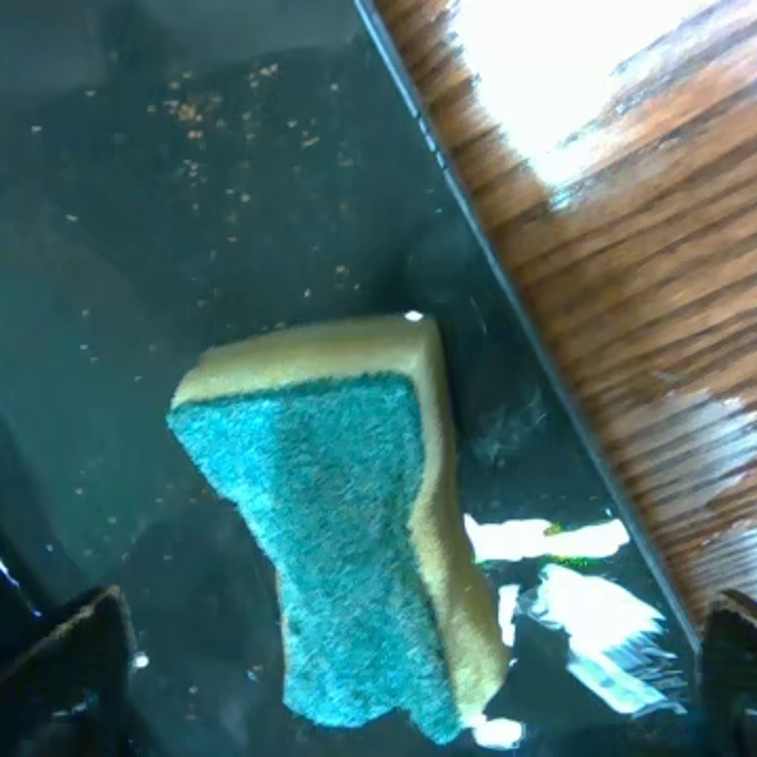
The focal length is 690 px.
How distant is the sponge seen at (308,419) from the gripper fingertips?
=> about 50 millimeters
